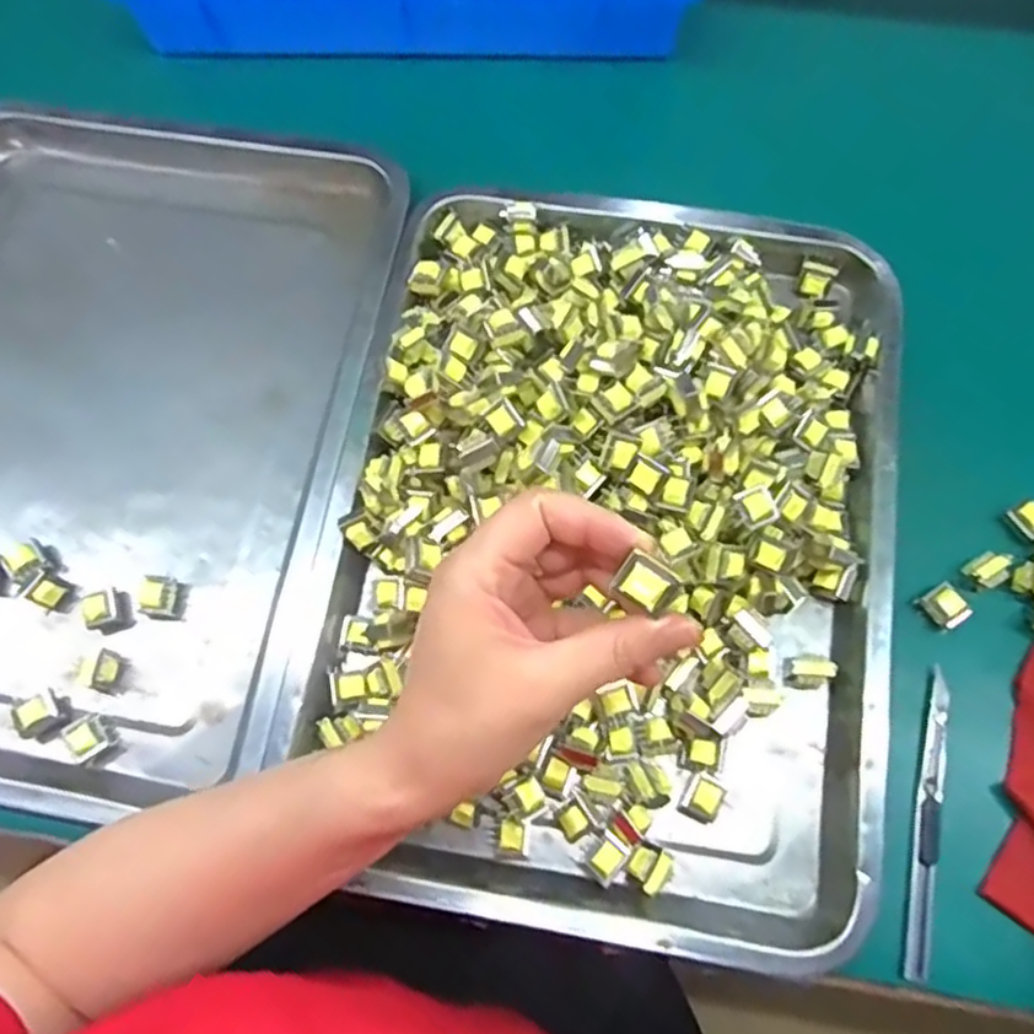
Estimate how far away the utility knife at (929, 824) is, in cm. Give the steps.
Opposite edges: (941, 670), (915, 983)
True size across the view: about 15.0 cm
Size in pixels = sqrt((941 - 915)^2 + (983 - 670)^2) = 314 px
Focal length: about 800 px
Depth = focal length * true size / size in pixels = 800 * 15.0 / 314 = 38.2 cm
